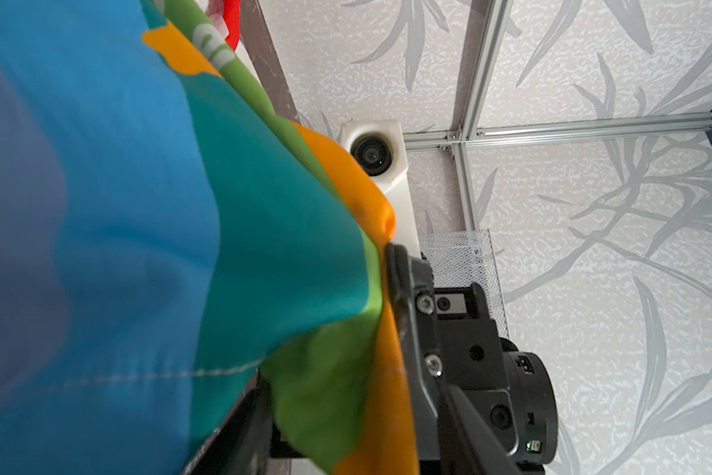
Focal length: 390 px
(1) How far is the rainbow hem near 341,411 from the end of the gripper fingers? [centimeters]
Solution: 0.5 cm.
